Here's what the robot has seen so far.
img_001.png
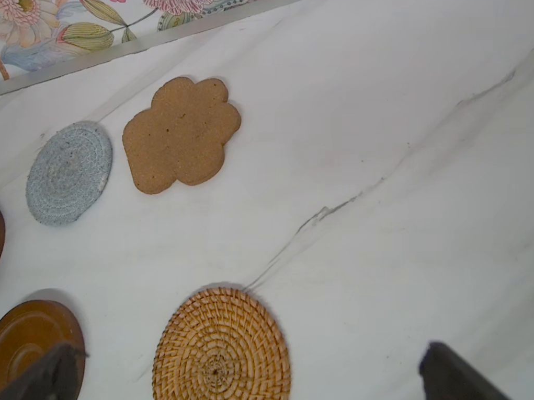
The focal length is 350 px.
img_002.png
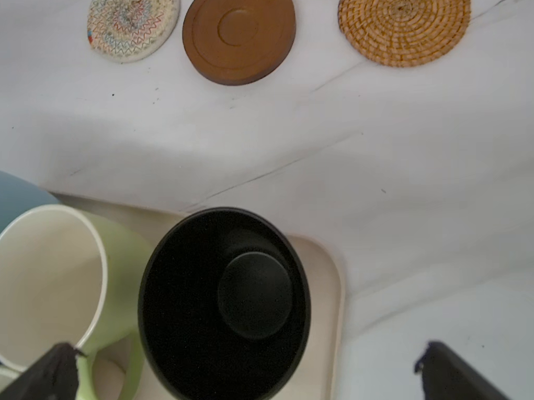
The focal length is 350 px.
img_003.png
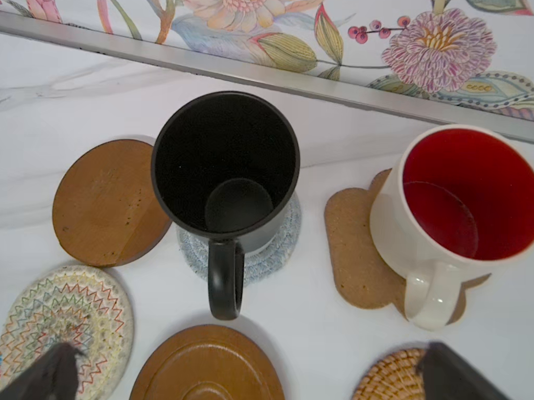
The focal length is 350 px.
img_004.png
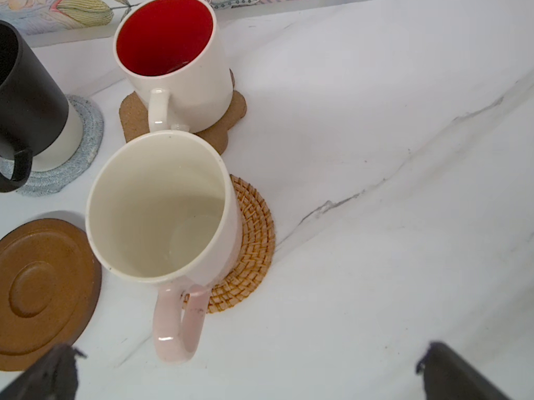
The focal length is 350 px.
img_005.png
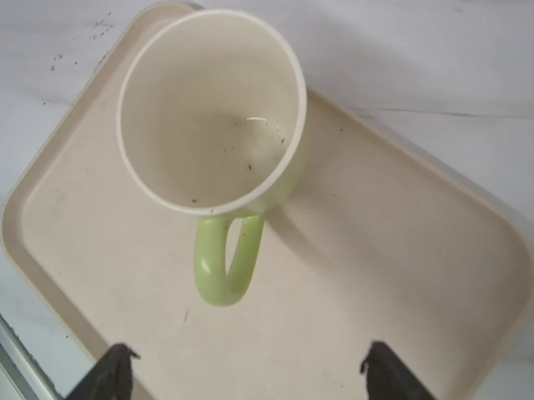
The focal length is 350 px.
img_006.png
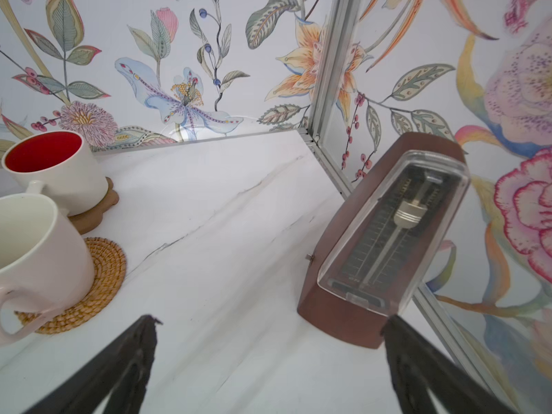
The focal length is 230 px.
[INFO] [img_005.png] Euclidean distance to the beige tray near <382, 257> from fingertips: 5.7 in
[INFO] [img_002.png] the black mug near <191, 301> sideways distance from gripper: 1.5 in to the left
